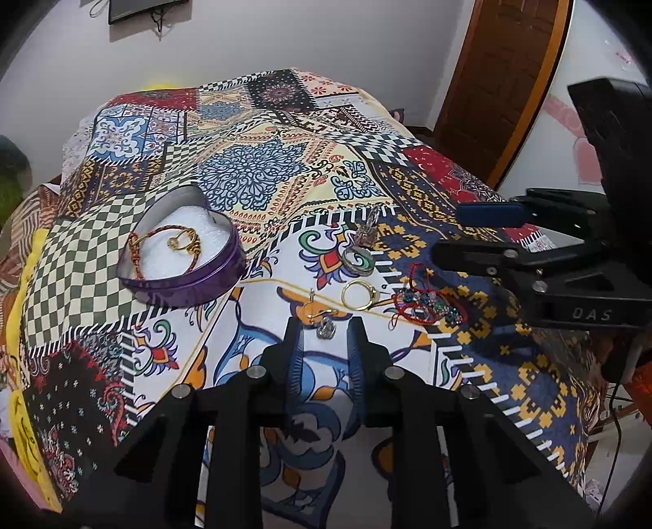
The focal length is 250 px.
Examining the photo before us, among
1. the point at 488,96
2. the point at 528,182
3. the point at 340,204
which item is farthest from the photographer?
the point at 488,96

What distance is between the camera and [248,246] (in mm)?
192

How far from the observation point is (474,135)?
4.813 feet

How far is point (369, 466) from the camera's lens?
0.260 ft

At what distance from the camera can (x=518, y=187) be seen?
889mm

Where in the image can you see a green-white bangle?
[357,261]

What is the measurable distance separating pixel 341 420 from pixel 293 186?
0.190 meters

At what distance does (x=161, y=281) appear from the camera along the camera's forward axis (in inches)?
5.39

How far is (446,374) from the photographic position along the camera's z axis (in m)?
0.108

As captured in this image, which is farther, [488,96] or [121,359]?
[488,96]

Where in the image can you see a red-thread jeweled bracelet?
(428, 307)

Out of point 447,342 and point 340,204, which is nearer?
point 447,342

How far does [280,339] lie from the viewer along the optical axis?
121 millimetres

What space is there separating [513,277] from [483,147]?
6.251ft

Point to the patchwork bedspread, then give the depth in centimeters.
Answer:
(261, 175), 23.9 centimeters

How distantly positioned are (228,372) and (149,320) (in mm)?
91

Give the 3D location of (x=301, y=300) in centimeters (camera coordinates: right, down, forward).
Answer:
(-1.4, 2.1, 13.7)

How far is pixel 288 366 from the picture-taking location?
83 millimetres

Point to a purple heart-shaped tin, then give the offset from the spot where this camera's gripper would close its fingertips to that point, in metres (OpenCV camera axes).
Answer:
[183,281], offset (-0.091, -0.022, 0.011)

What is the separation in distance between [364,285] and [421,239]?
0.066 meters

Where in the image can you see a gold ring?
(358, 294)

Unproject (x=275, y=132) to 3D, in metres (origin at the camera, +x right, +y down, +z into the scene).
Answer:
(-0.068, -0.171, 0.294)

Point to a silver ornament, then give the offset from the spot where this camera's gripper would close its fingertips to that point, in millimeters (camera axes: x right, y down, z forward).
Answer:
(366, 230), offset (30, -58, 53)
